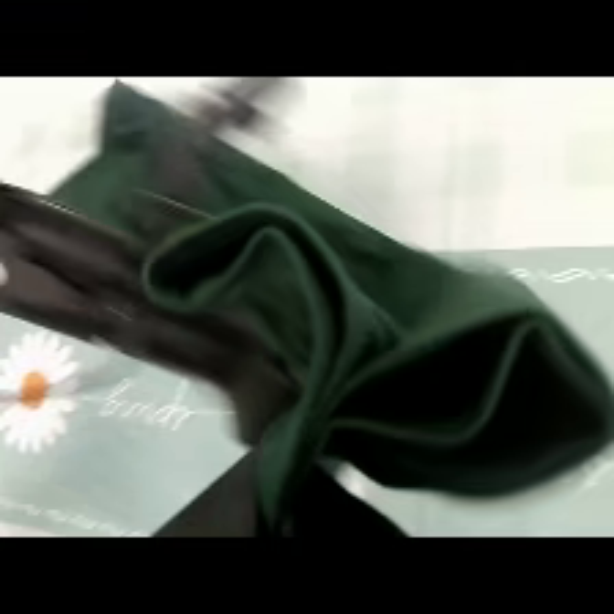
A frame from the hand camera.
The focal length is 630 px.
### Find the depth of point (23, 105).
28.3 inches

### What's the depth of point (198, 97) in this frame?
23.4 inches

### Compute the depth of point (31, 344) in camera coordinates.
25.6 inches

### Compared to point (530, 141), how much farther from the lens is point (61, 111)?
9.8 inches

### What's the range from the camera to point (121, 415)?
22.6 inches

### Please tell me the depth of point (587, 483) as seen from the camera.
15.1 inches

